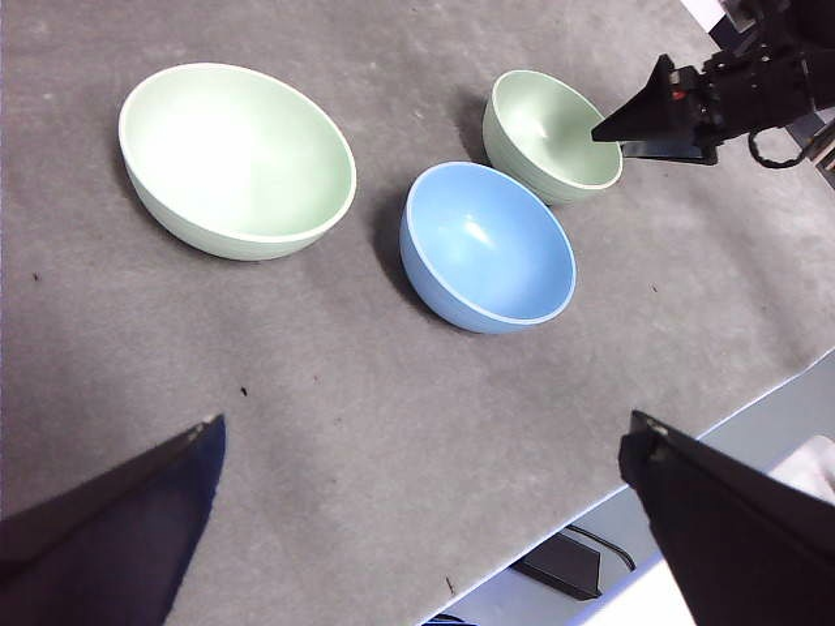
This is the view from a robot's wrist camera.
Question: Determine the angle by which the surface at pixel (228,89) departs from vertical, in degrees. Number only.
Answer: 29

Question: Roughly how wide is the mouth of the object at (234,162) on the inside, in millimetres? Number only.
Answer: 129

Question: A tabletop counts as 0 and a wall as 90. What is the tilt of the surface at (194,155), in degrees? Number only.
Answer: 39

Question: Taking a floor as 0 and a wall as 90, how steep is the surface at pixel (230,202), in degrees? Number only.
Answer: 5

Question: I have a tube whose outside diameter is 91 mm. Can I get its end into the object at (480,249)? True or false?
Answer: True.

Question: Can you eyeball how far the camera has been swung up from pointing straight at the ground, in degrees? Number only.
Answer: 40

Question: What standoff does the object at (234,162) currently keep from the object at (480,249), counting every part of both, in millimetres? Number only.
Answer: 35

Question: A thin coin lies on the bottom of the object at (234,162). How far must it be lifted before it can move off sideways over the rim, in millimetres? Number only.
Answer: 53

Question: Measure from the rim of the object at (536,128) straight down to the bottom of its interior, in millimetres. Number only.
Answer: 48

